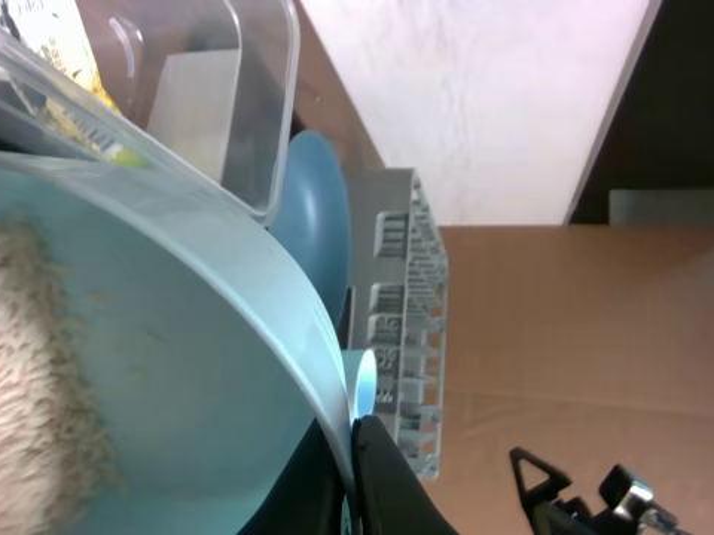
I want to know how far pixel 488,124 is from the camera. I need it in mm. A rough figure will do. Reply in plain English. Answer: Close to 750 millimeters.
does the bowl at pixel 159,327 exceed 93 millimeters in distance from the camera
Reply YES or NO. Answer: YES.
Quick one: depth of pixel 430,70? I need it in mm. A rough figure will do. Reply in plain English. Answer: The camera is 629 millimeters from pixel 430,70.
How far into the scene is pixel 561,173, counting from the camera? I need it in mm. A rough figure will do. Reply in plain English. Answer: 907 millimeters or so.
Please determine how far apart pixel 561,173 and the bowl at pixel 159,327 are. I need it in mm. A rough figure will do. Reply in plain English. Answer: I get 911 millimeters.
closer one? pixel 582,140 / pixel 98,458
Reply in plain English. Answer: Pixel 98,458 is closer to the camera.
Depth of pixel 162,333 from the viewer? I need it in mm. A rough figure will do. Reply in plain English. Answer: Maybe 128 millimeters.
